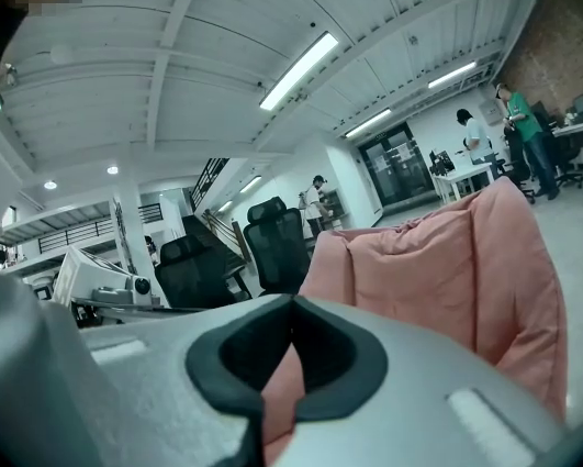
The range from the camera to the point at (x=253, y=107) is 2.46 m.
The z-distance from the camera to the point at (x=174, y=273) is 1.20 m.
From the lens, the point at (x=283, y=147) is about 4.43 m away.
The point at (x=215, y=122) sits 2.53 m from the camera.
